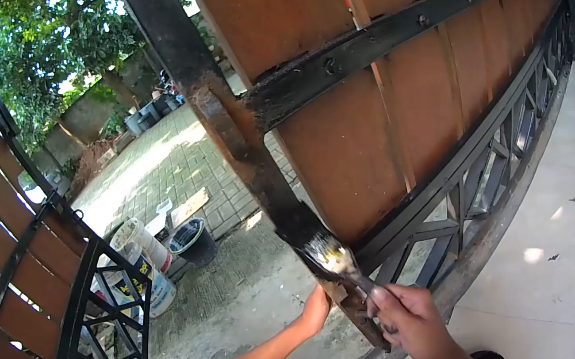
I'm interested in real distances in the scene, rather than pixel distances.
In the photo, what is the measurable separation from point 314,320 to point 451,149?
0.392m

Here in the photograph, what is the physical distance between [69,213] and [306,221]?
3.610 feet

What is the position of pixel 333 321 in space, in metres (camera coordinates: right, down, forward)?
(0.139, 0.440, 0.752)

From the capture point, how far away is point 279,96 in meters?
0.235

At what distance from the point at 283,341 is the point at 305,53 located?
0.424 m

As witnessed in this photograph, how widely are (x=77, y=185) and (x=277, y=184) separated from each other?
10.308 metres

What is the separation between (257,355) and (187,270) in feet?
4.359

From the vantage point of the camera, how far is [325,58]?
0.794ft

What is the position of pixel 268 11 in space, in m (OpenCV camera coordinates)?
(-0.018, -0.157, 0.218)

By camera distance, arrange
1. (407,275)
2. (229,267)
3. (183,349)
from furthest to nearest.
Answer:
(229,267) → (183,349) → (407,275)

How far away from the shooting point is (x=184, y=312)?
1.228m

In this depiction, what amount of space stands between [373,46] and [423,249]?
2.448 feet

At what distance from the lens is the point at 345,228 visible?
0.377 meters

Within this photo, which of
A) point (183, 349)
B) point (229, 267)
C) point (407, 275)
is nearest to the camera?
point (407, 275)

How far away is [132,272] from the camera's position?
1.178 meters

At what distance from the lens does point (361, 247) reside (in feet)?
1.312

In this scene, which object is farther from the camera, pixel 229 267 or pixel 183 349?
pixel 229 267

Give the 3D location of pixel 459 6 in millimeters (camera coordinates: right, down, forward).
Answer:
(279, -285, 312)

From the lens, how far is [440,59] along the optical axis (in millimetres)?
350

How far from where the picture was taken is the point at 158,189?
2905 mm

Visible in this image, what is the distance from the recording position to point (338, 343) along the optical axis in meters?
0.678
